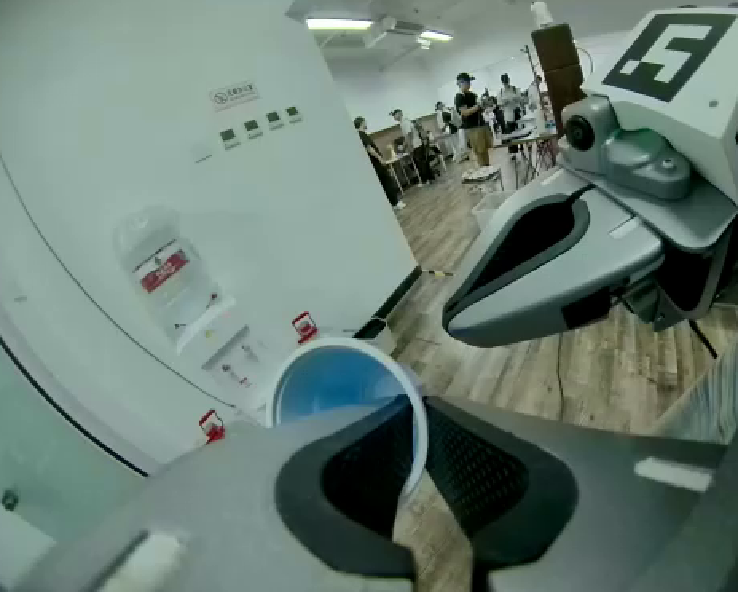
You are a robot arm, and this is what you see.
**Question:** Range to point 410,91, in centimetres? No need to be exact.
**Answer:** Its depth is about 419 cm.

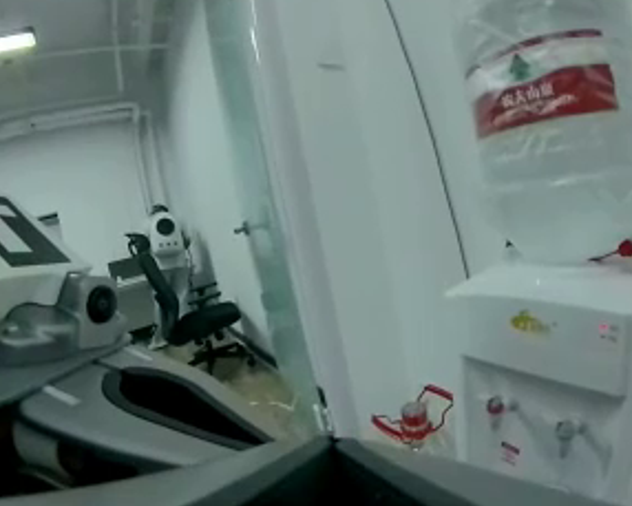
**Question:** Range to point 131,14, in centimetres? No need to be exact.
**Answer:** Its depth is about 270 cm.

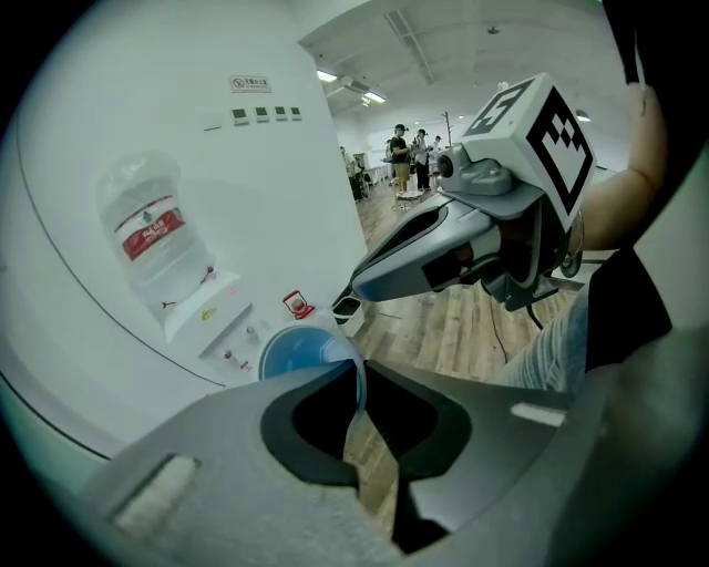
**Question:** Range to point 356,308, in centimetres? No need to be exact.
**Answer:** Its depth is about 119 cm.

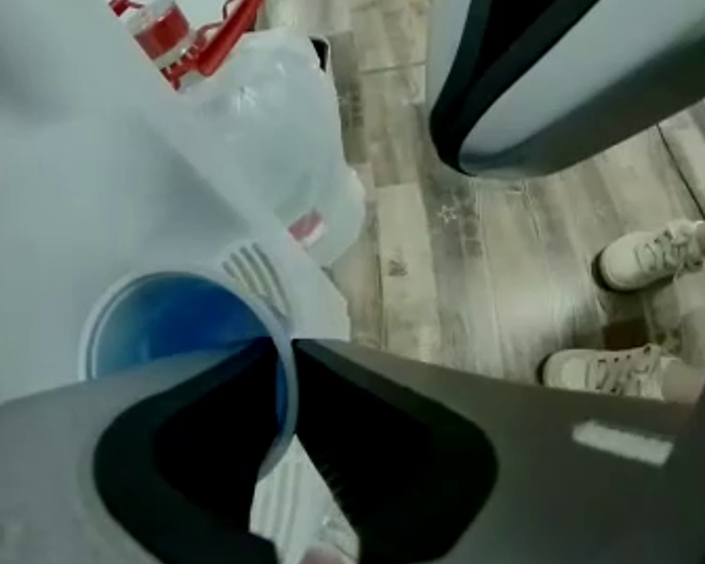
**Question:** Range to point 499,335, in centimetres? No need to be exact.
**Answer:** Its depth is about 60 cm.

